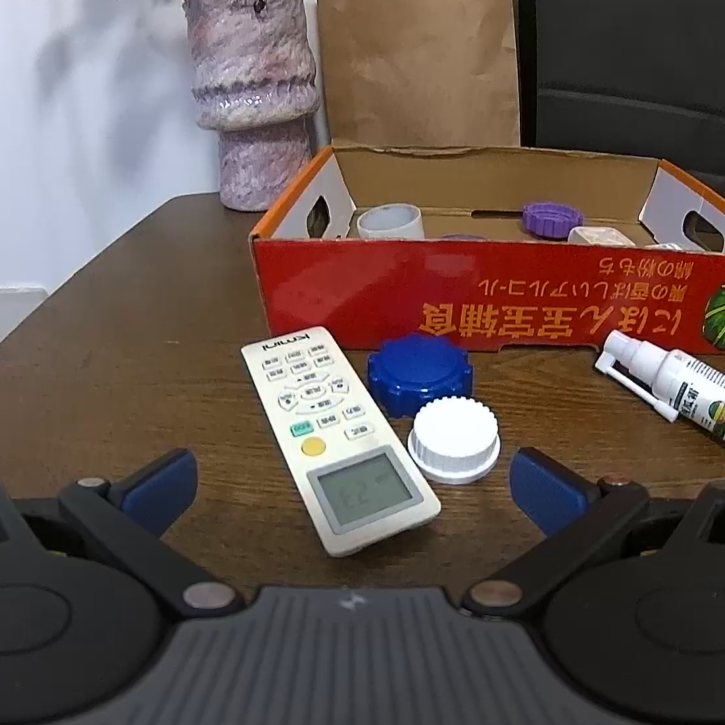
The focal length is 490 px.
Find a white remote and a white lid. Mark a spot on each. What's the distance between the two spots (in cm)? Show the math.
White remote: at (335, 431), depth ~ 20.8 cm
White lid: at (454, 440), depth ~ 20.1 cm
Difference in the image plane ~ 5.1 cm
Depth difference = 20.8 - 20.1 = 0.7 cm
Straight-line distance = sqrt(difference in the image plane**2 + depth difference**2) = sqrt(5.1**2 + 0.7**2) = 5.1 cm
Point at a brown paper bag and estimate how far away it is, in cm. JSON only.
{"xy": [417, 43], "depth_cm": 43.0}
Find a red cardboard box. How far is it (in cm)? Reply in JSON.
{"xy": [522, 293], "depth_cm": 24.7}
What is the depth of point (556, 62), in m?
0.38
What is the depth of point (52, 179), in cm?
65.1
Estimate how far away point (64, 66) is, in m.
0.55
